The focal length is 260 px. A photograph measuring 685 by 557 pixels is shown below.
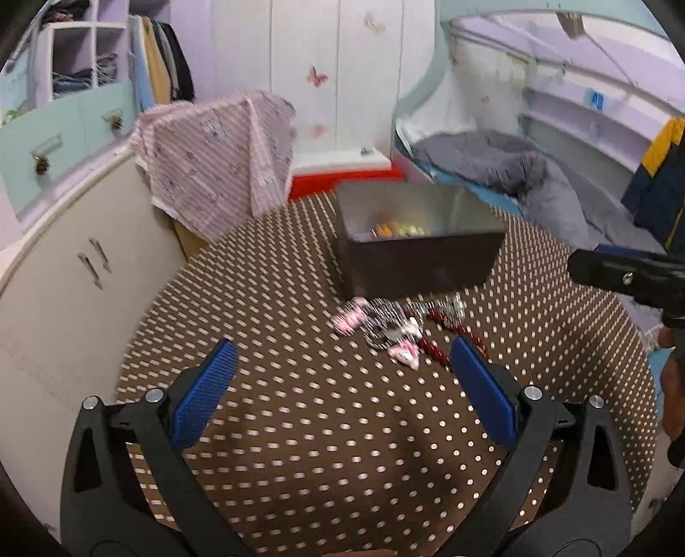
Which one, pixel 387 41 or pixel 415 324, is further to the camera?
pixel 387 41

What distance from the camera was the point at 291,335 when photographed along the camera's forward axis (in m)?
0.197

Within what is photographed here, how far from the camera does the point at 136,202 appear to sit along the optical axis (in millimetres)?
694

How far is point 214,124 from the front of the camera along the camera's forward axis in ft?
2.423

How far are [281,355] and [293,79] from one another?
158.4cm

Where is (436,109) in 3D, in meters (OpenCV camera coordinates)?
(0.624, -1.051, 1.477)

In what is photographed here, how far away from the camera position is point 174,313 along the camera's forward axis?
20.6cm

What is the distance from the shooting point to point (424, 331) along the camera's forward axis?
19.9cm

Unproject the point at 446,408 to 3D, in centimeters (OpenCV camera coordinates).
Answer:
(6.8, 9.5, 14.9)

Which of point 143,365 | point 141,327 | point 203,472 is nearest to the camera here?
point 203,472

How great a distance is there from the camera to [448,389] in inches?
6.27

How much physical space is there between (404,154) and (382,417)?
1.553 meters

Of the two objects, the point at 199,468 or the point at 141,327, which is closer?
the point at 199,468

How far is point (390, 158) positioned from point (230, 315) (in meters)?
1.702

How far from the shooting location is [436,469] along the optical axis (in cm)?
11.7

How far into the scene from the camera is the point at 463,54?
1219 mm

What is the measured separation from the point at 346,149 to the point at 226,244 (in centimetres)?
150.1

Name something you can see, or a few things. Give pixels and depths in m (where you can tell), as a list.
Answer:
- open tin box (417, 252): 0.193 m
- red bead bracelet (445, 330)
- dotted brown table (300, 428): 0.141 m
